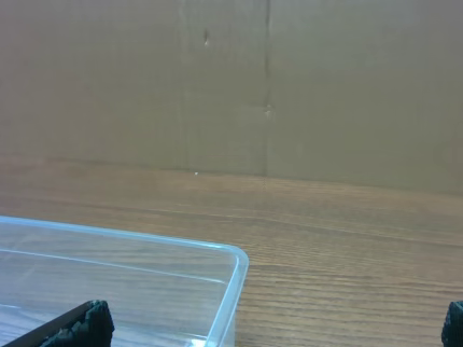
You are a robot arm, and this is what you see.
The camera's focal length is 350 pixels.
Could you work out how far sideways the hand needs to shift to line up with the container located at column 18, row 268 (mm)? Number only. Positive means left.
=> 235
How much distance separates the camera from the container located at column 18, row 268 (mm)? Number only.
=> 318
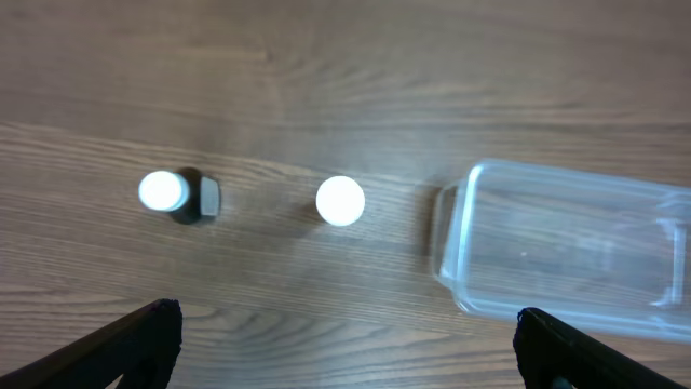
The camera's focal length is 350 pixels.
Could you work out how far sideways the hand needs to shift to line up with the container located at column 559, row 239 (mm)? Number only. Count left as positive.
=> -246
How much distance separates the camera from the container located at column 559, row 239 (mm)? Number only.
=> 403
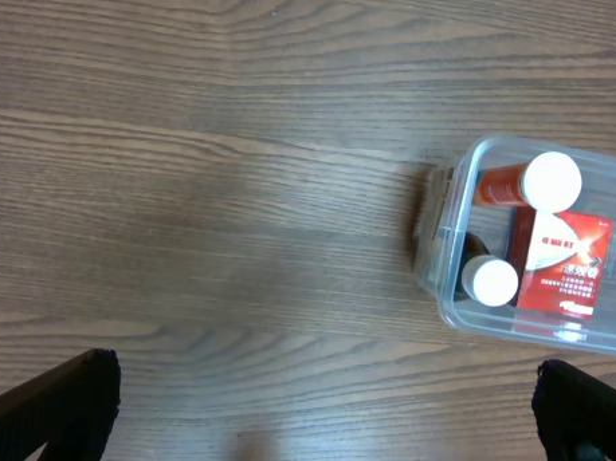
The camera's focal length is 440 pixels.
Could you work out how far sideways the hand needs to shift to line up with the red box located at column 560, row 240 (mm)? Number only. Positive means left.
=> -193
How much distance separates the camera from the red box located at column 560, row 240 (mm)? Number only.
=> 356
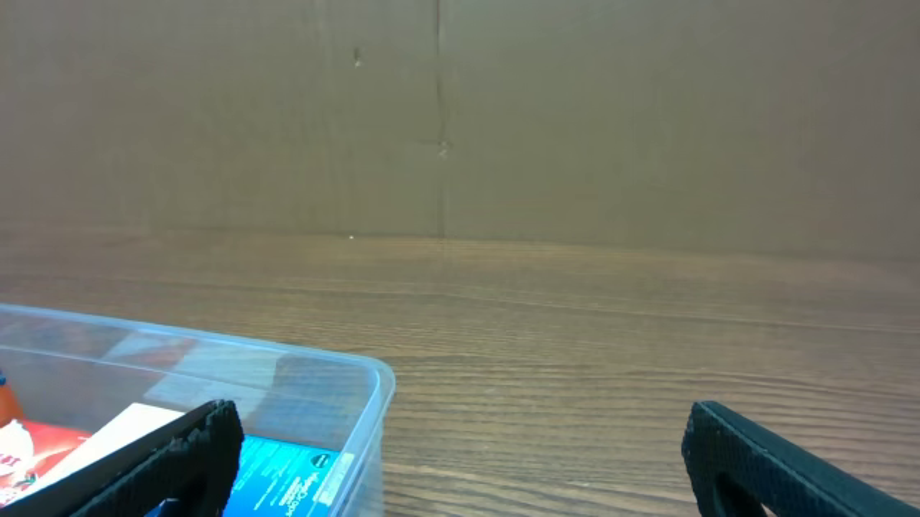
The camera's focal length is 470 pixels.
Could you work out how far sideways the hand needs to shift to line up with the container located at column 88, row 365 (mm)? Number only. Count left as positive.
=> 249
How much distance separates the camera from the container located at column 88, row 365 (mm)? Number only.
=> 311
